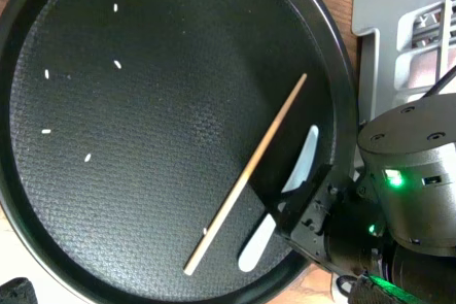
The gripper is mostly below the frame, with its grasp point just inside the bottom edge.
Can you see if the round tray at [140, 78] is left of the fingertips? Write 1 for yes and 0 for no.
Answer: 1
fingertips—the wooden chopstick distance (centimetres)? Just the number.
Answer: 22.5
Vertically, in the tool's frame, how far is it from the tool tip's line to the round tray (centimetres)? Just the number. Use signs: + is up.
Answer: +2.1
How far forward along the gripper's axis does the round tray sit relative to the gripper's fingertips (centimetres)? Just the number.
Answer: 22.4
